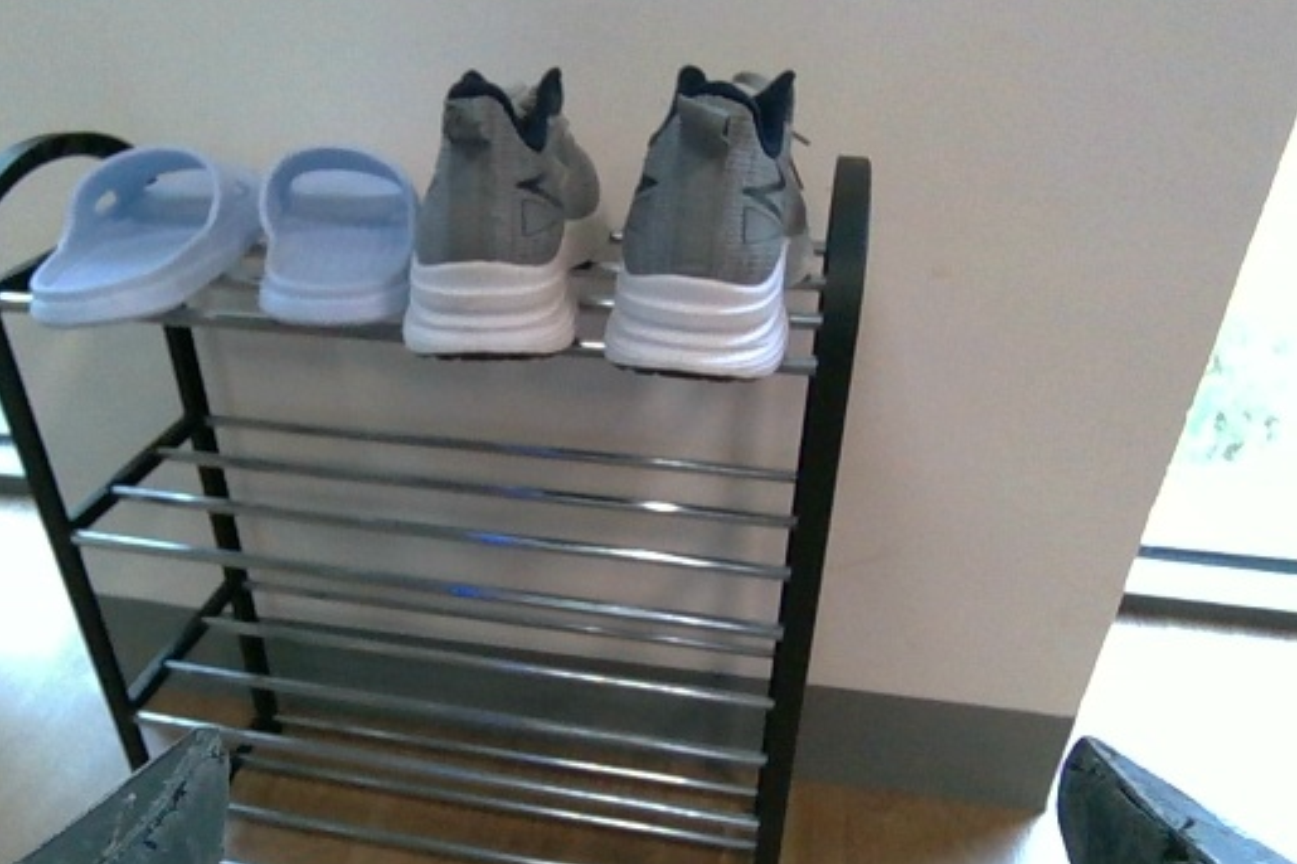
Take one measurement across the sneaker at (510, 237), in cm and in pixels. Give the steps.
Actual size ≈ 12.4 cm
Edges: (495, 353), (530, 88)
Size in the image = √((530 - 495)² + (353 - 88)²) = 267 px
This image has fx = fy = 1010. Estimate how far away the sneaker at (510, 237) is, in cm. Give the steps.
Distance = focal length · actual size / size in the image = 1010 · 12.4 / 267 = 46.9 cm
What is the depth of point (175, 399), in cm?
82.2
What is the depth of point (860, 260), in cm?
43.3
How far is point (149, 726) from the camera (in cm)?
94.5
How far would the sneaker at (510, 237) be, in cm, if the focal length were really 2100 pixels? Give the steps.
Distance = focal length · actual size / size in the image = 2100 · 12.4 / 267 = 97.5 cm
